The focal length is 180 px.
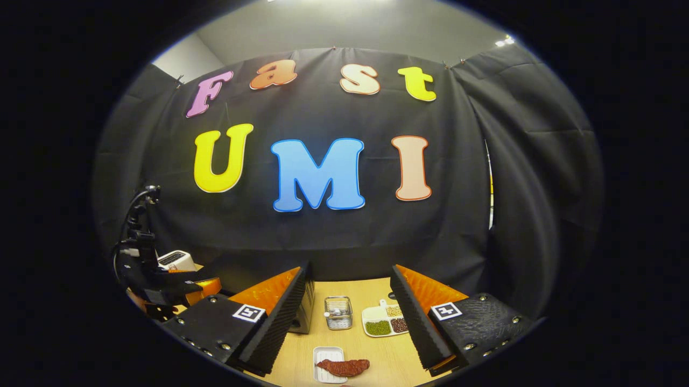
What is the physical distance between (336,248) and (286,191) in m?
0.307

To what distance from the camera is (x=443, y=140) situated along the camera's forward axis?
24.26 inches

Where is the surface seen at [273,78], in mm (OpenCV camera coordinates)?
(-330, -620, 549)

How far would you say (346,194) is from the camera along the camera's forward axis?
61.5cm

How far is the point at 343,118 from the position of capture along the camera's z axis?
59.4 cm

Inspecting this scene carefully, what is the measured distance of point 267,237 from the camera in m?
0.601

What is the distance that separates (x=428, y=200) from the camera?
25.08 inches

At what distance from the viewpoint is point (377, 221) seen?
62.9 cm

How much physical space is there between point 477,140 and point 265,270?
115.0 centimetres

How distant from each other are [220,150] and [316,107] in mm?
449

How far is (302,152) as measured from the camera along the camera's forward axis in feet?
1.944

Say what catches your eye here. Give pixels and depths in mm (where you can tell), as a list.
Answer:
- white tray (325, 375)
- table (377, 355)
- dish (385, 321): 367 mm
- toaster (175, 260)
- oven (307, 309): 380 mm
- small wire basket (338, 313)

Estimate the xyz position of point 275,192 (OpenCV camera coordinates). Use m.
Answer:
(-0.257, -0.023, 0.597)

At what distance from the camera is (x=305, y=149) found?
0.592 metres

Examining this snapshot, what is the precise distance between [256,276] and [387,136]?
2.811 ft
